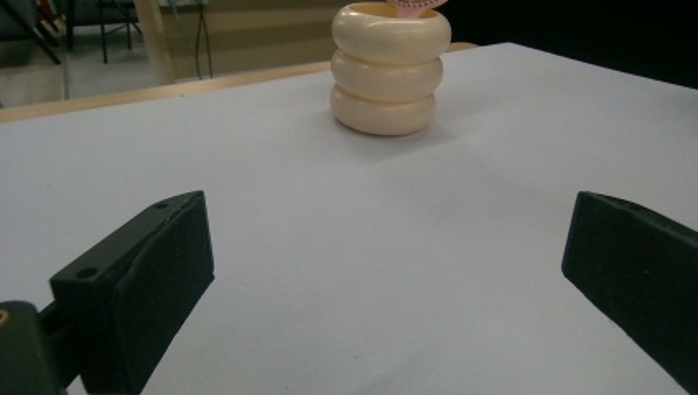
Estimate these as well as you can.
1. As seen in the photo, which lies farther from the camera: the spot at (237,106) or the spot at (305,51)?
The spot at (305,51).
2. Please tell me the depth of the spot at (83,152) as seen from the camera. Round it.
About 1 ft.
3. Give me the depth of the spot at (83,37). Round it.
About 10 ft.
